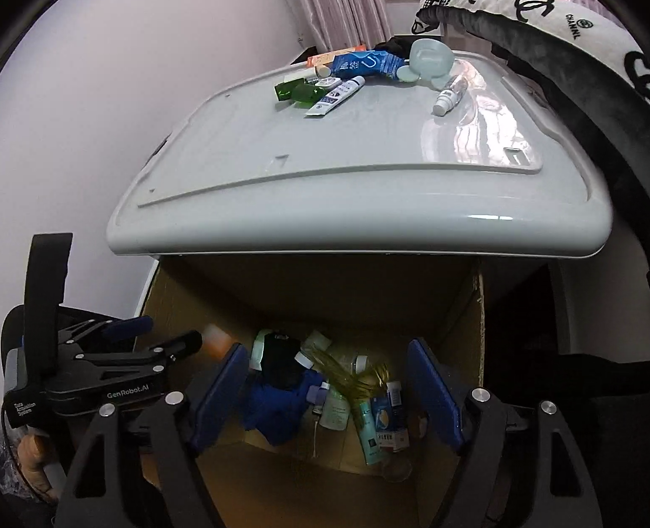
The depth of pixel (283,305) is 17 inches.
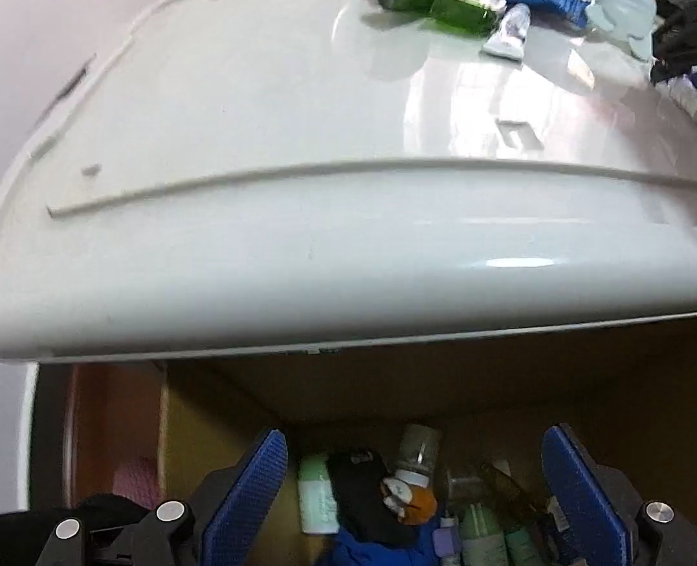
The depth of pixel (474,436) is 15 inches.
